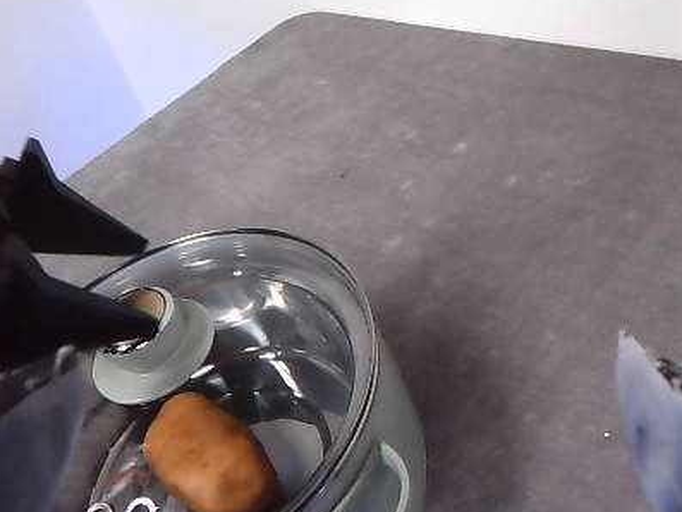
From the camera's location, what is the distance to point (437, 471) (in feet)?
1.718

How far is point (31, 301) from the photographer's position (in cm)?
36.0

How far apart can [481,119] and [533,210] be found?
16.2 centimetres

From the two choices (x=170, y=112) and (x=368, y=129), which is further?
(x=170, y=112)

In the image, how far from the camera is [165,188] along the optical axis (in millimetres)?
878

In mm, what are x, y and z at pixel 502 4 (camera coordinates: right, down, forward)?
(190, -296, 895)

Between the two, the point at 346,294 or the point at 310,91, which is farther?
the point at 310,91

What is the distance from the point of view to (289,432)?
1.841 feet

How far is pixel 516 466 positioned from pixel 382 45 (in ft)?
2.082

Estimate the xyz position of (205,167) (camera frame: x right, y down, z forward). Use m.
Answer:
(-0.156, -0.102, 0.887)

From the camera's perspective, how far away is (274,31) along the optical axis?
1.114 meters

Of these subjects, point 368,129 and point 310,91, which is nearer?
point 368,129

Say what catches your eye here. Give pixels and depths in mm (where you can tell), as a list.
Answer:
- glass lid (224, 378)
- potato (208, 457): 453 mm

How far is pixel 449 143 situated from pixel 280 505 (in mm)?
438

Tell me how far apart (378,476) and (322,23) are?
81.9 centimetres

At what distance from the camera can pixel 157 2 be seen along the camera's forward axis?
4.605 ft

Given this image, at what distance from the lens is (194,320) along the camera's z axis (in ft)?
1.459

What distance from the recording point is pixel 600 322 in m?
0.574
